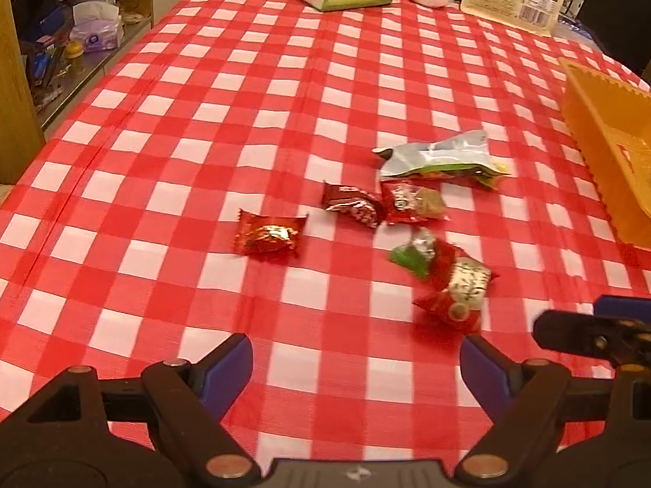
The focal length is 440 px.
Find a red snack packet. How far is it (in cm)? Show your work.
Pixel: (259, 232)
Opposite edges: (238, 231), (299, 238)
Span in the image = sqrt((299 - 238)^2 + (238 - 231)^2) = 61 px
Physical span: about 4.2 cm
Depth = focal length * physical span / span in the image = 440 * 4.2 / 61 = 30.3 cm
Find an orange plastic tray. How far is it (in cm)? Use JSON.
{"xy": [627, 132], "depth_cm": 53.2}
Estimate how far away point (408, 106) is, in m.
0.44
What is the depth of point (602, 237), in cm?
37.5
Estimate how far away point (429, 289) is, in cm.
29.8
